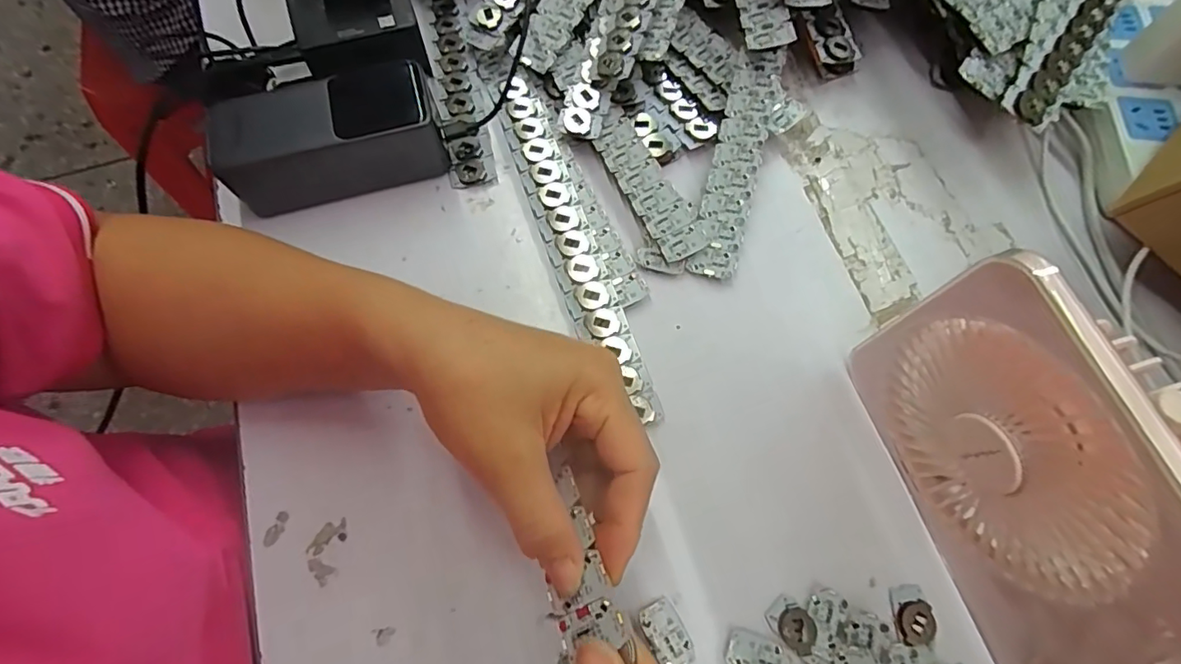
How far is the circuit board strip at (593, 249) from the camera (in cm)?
33.0
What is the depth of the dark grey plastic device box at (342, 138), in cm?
33.4
